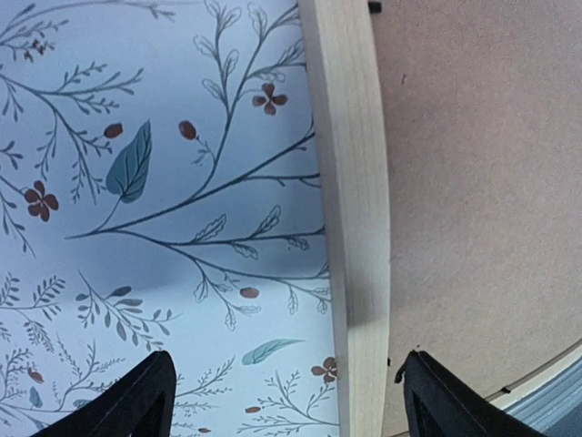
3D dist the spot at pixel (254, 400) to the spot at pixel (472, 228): 5.5 in
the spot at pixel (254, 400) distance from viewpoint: 5.8 in
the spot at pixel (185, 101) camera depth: 4.2 in
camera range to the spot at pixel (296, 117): 4.5 in
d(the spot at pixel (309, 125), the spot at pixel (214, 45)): 1.9 in
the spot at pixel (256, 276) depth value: 5.1 in
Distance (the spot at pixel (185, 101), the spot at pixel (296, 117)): 1.7 in
